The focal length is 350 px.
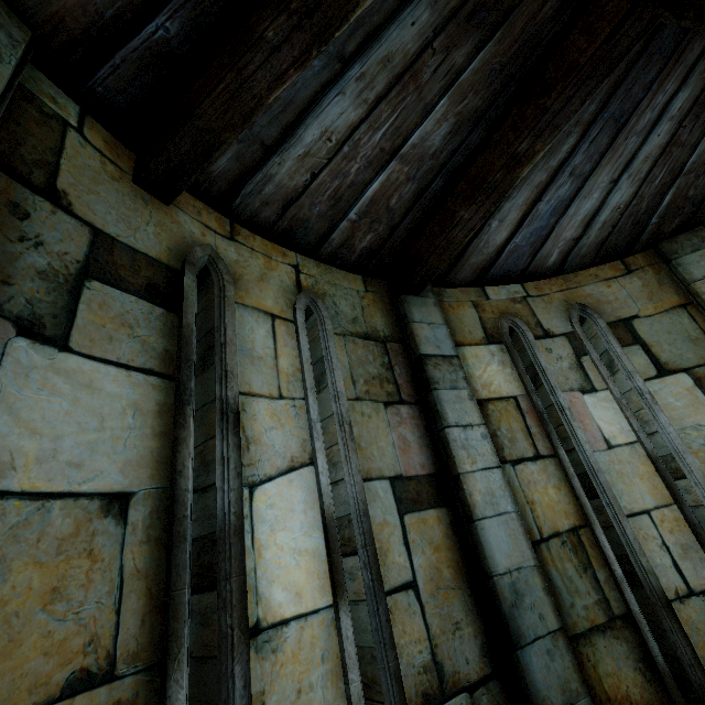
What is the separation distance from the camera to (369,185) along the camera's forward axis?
283cm

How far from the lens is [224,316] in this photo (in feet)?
7.58

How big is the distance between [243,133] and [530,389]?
3437mm

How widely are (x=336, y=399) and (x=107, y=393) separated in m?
1.51

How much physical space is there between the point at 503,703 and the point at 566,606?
0.90 metres

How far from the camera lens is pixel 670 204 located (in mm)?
3723

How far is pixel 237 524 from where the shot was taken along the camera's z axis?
5.70 feet

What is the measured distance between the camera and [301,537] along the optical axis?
2.00 m

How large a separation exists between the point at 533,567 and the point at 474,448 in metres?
0.94

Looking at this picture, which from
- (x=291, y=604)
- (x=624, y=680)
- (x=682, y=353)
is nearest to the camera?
(x=291, y=604)

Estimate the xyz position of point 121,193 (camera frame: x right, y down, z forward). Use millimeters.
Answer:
(-1355, -935, 2070)

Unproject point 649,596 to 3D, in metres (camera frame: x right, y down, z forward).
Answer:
(2.43, 2.00, 2.88)

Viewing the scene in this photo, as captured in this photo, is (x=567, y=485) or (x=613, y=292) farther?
(x=613, y=292)

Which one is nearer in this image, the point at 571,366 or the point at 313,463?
the point at 313,463

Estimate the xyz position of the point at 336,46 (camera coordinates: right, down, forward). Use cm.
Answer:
(-9, -174, 201)

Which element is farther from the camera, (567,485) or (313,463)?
(567,485)

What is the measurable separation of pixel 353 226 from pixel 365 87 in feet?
3.57

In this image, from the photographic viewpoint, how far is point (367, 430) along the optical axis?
108 inches

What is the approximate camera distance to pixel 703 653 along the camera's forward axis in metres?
2.72

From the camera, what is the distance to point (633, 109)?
270cm

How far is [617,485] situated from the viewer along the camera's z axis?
331cm

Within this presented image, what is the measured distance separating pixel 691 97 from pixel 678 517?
350 centimetres

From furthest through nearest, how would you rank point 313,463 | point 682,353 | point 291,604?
1. point 682,353
2. point 313,463
3. point 291,604
